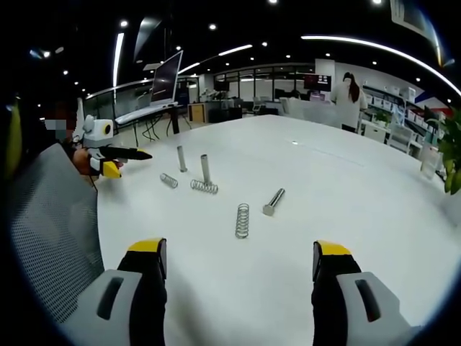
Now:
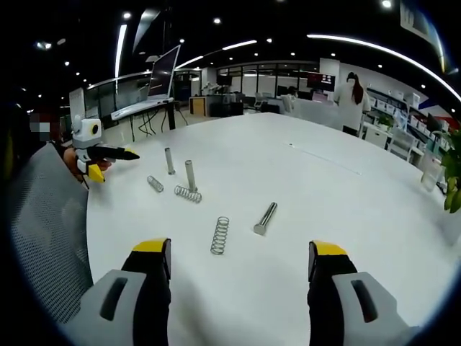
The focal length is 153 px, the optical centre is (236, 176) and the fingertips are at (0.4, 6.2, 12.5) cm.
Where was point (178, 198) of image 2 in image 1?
[195, 191]
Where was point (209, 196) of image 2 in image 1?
[225, 187]
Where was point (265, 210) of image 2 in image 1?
[276, 196]
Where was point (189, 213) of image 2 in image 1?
[206, 205]
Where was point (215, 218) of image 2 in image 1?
[233, 206]
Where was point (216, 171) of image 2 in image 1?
[228, 167]
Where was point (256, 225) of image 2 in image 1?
[265, 206]
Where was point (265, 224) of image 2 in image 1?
[273, 205]
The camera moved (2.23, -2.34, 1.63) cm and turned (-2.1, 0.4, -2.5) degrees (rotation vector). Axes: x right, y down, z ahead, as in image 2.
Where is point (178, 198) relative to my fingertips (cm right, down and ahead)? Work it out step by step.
Same point in image 1: (195, 191)
Lens distortion: too large to triangulate
Estimated depth ≈ 24.6 cm
Right of the camera ≈ -9.8 cm
Down from the camera ≈ 3.8 cm
From the fingertips = (right, down, depth) − fingertips = (-9.8, 3.8, 24.6) − (0.4, 6.2, 12.5) = (-10.2, -2.4, 12.1) cm
Between the fingers? no
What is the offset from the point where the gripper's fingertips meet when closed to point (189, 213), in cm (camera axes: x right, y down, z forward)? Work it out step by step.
Same point in image 1: (206, 205)
Lens distortion: too large to triangulate
Estimated depth ≈ 21.8 cm
Right of the camera ≈ -7.1 cm
Down from the camera ≈ 5.7 cm
From the fingertips = (right, down, depth) − fingertips = (-7.1, 5.7, 21.8) − (0.4, 6.2, 12.5) = (-7.5, -0.5, 9.3) cm
Between the fingers? no
